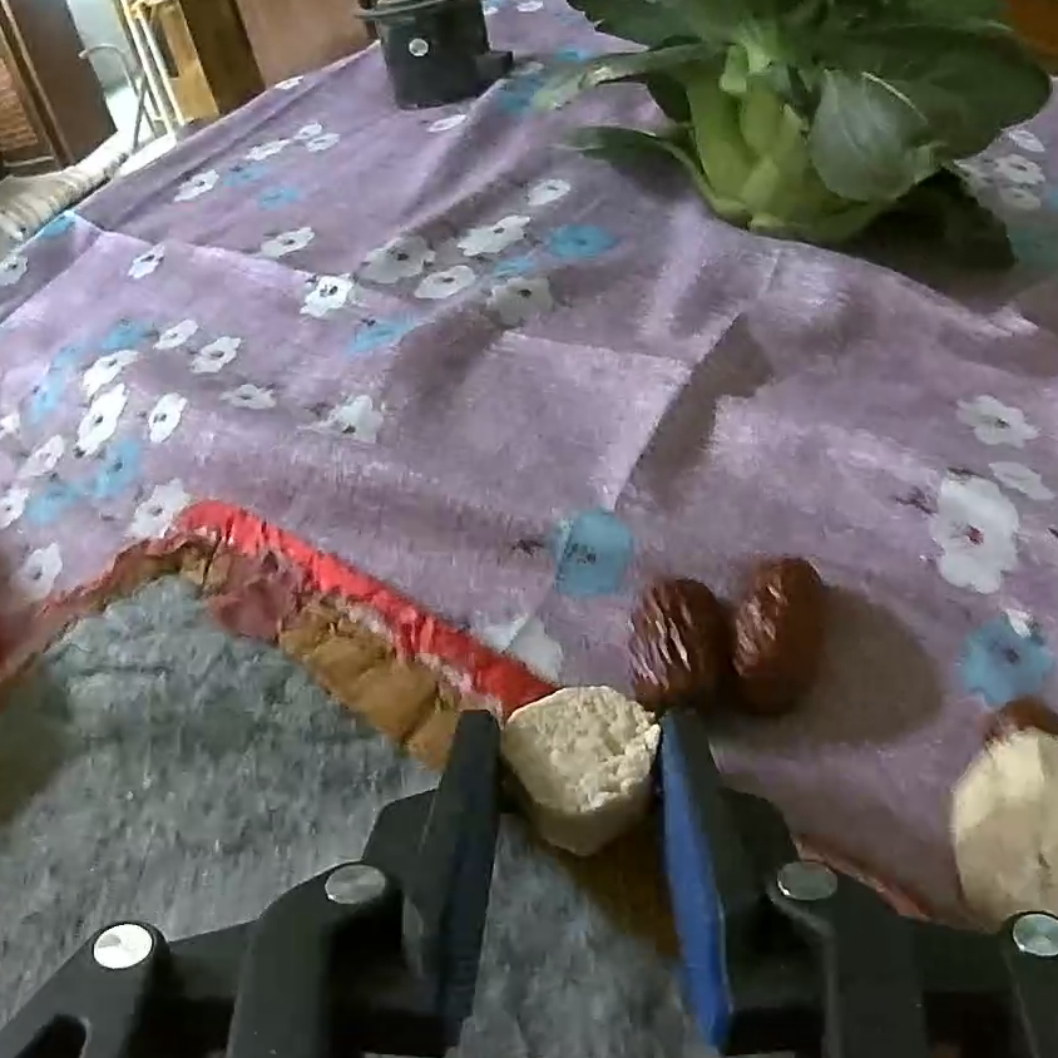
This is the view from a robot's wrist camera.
[request] Quick check: is the pale cut chunk at column 582, row 761 less than 1.1 cm wide? (Y/N)
[reply] N
[request] In this wrist-camera image, is the purple flowered cloth at column 682, row 404 farther from the camera than the pale cut chunk at column 582, row 761 or closer to it?
[reply] farther
[request] Answer farther or closer: relative to the camera, which way must the pale cut chunk at column 582, row 761 move to reach the leafy green vegetable at column 807, row 65?
[reply] farther
[request] In the wrist camera image, does the pale cut chunk at column 582, row 761 need to be moved right or left to be at the leafy green vegetable at column 807, row 65?
[reply] right
[request] Toward the pale cut chunk at column 582, row 761 in the image: is the purple flowered cloth at column 682, row 404 moved up or down?
[reply] down
